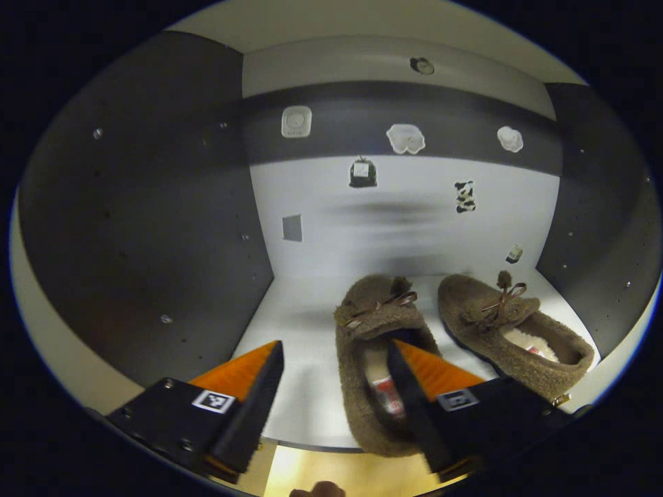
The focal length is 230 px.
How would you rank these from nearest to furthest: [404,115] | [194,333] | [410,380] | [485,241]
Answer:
[410,380]
[194,333]
[404,115]
[485,241]

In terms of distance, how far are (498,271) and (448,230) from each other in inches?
6.04

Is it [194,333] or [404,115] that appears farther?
[404,115]

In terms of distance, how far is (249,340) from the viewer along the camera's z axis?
0.240 metres

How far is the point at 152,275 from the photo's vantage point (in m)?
0.120

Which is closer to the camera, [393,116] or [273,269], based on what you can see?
[393,116]

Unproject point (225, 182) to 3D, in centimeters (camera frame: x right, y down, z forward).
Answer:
(-11.9, -8.4, 21.8)

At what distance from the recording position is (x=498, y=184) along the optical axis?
0.783ft

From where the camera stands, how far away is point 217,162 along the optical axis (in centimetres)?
19.7

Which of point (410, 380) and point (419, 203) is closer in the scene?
point (410, 380)

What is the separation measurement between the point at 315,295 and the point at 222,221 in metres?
0.175

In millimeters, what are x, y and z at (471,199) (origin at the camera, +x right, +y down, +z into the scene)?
(196, -80, 259)

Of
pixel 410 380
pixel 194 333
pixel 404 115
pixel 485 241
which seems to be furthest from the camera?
pixel 485 241

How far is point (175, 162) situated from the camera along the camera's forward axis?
0.137m

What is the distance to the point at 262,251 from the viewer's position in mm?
318

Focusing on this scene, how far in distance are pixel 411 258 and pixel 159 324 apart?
327 mm

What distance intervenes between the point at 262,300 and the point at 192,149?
0.805ft

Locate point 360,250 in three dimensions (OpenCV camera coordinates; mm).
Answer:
(43, 3, 324)

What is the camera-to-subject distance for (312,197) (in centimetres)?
28.6

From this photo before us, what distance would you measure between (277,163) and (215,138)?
94 mm

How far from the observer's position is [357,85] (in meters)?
0.195

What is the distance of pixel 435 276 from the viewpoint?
0.329 meters

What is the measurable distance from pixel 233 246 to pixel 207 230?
2.09 inches
